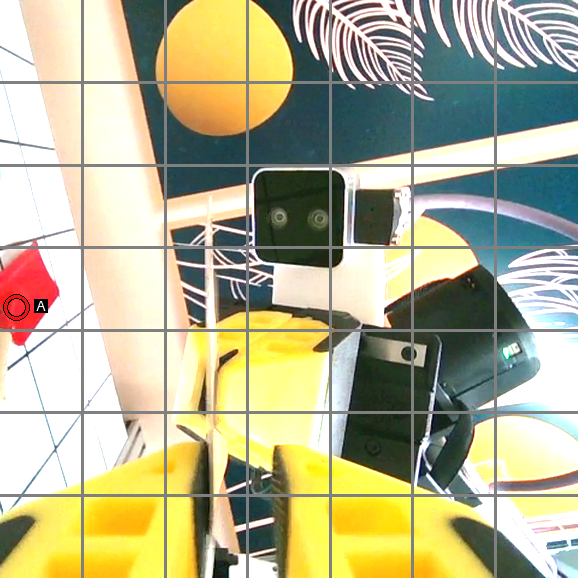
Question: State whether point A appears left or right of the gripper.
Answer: left

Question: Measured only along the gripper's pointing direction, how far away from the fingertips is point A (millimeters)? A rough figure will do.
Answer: 300 mm

